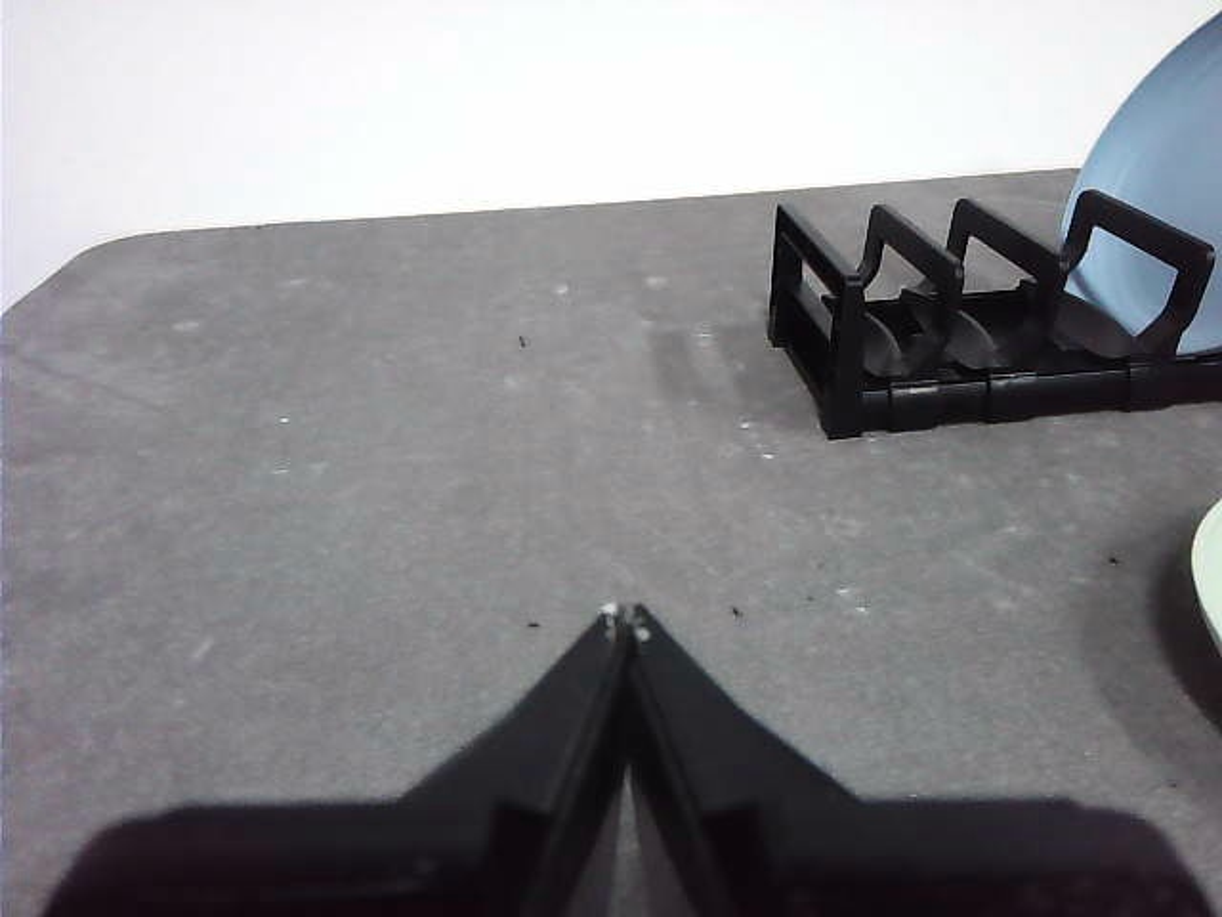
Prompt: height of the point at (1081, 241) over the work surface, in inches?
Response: Its height is 1.8 inches.

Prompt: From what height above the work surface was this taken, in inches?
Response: It's 8.3 inches up.

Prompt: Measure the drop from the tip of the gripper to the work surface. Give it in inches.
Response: The drop is 4.7 inches.

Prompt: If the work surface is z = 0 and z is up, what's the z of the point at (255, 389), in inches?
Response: It's 0.0 inches up.

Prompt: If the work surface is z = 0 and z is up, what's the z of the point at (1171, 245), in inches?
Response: Its height is 2.6 inches.

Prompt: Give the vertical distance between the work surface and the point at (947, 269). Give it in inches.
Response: It's 2.6 inches up.

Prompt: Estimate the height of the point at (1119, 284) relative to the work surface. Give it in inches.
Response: Its height is 0.9 inches.

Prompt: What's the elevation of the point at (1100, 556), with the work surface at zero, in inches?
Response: It's 0.0 inches up.

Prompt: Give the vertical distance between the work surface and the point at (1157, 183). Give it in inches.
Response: It's 2.9 inches up.

